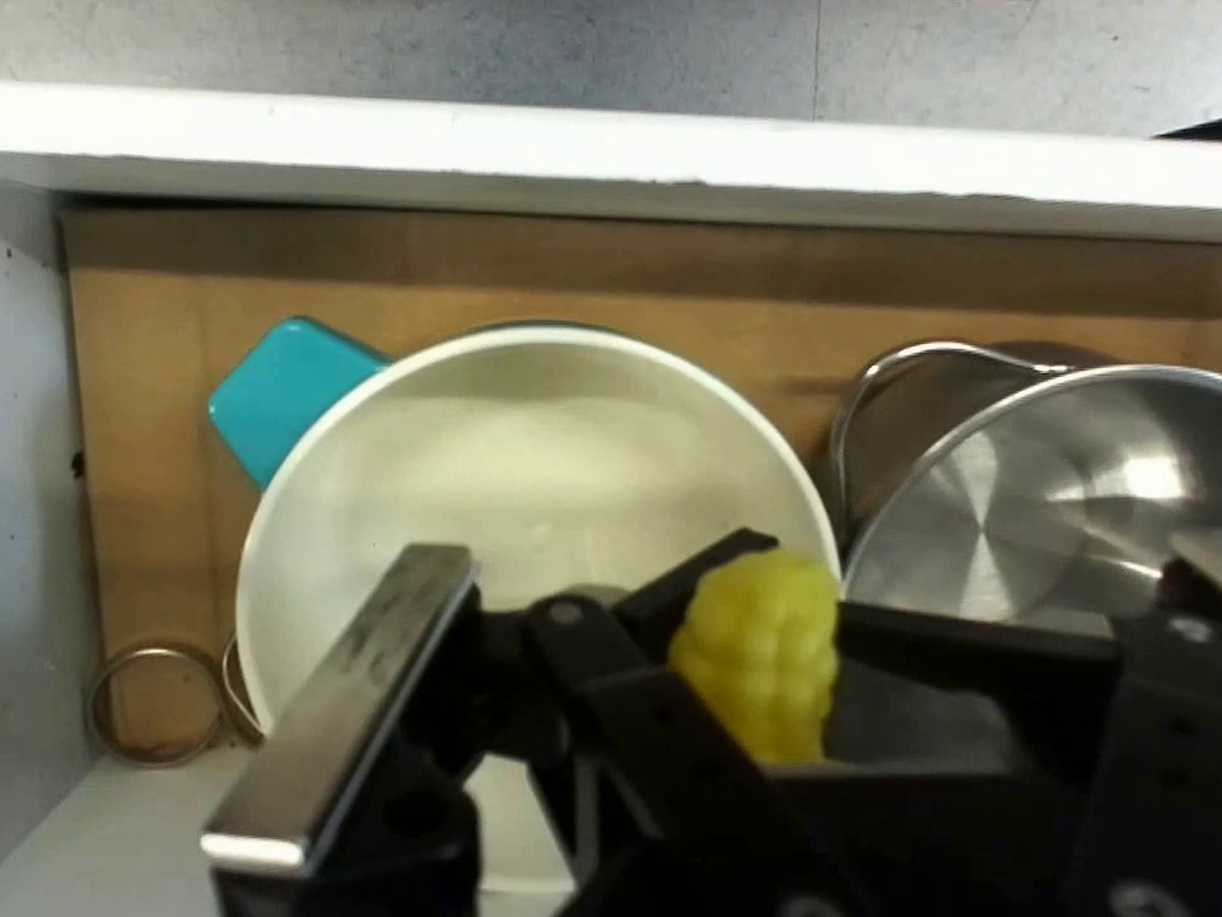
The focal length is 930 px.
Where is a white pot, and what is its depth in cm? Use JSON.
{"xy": [528, 434], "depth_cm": 24.6}
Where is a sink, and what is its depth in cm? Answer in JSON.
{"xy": [605, 145], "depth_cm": 16.5}
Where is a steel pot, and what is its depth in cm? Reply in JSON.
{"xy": [1011, 508], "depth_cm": 25.1}
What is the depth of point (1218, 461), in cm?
22.5
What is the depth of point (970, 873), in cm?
8.2
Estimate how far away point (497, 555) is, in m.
0.252
